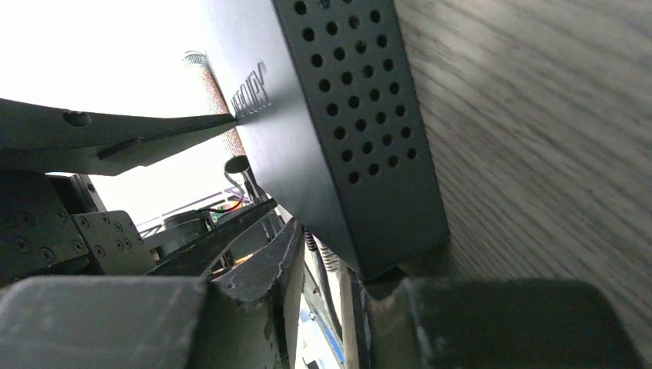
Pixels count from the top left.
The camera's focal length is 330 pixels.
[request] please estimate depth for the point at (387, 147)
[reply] That's 74 mm.
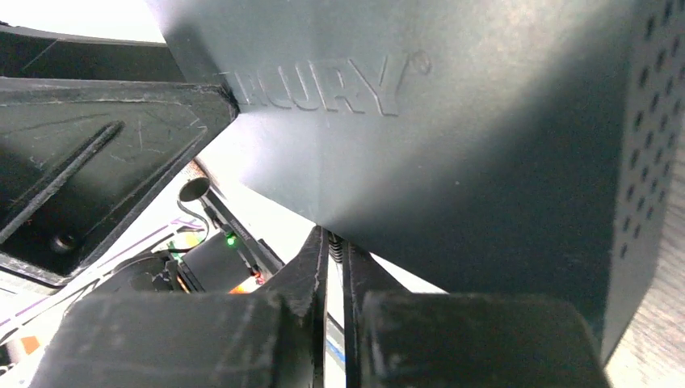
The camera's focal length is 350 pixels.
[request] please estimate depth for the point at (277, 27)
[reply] That's 81 mm.
